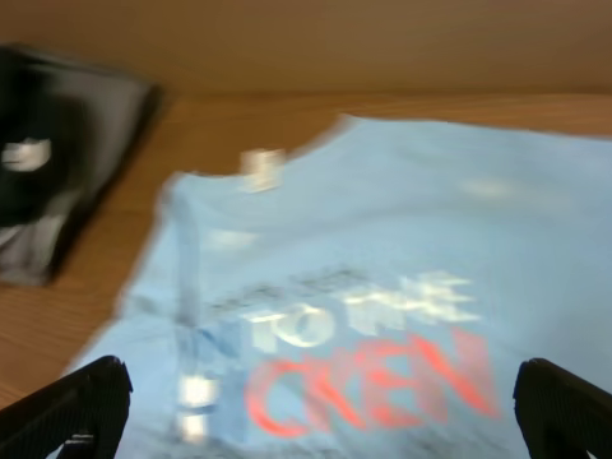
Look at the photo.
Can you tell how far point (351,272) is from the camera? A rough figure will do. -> 35 cm.
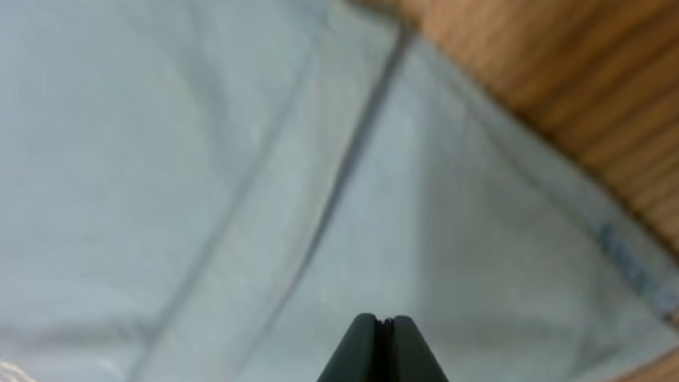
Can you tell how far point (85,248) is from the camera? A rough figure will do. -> 23 cm.
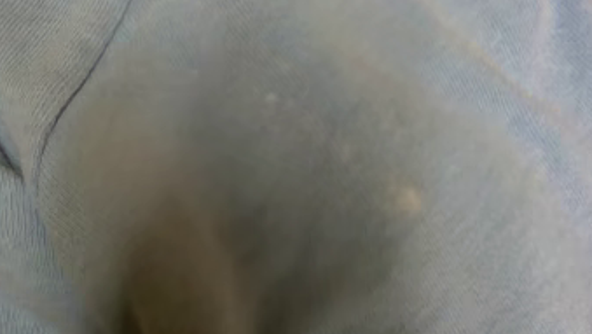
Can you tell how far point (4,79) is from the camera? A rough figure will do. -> 11 cm.
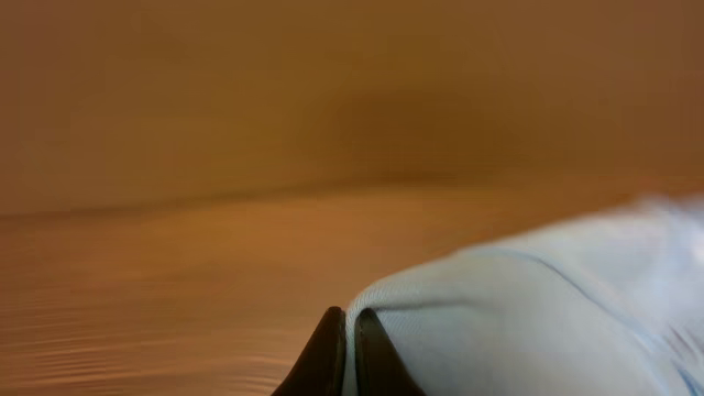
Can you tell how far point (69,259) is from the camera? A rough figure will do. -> 35 cm.
